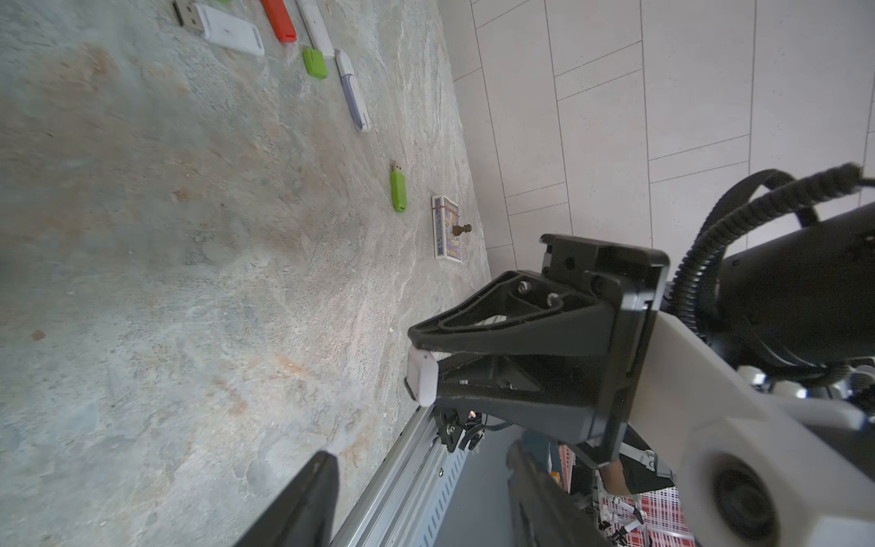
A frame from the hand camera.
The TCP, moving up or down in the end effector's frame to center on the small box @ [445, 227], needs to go 3.9 cm down.
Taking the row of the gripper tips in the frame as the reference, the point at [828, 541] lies below it.
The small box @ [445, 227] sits 37.0 cm from the gripper's fingertips.
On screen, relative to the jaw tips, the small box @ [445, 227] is higher.
